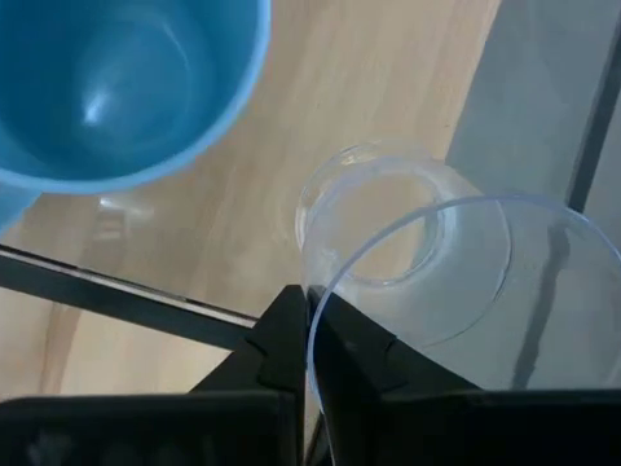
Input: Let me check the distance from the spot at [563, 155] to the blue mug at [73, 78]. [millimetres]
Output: Looks like 1568 millimetres.
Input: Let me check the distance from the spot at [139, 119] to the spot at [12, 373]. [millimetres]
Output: Looks like 250 millimetres.
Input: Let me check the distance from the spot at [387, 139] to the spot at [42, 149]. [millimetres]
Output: Looks like 149 millimetres.
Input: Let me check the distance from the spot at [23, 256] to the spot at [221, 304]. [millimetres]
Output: Looks like 87 millimetres.
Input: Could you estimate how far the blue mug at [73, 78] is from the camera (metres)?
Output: Roughly 0.162 metres from the viewpoint.
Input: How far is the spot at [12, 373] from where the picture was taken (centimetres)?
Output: It's roughly 29.8 centimetres from the lens.
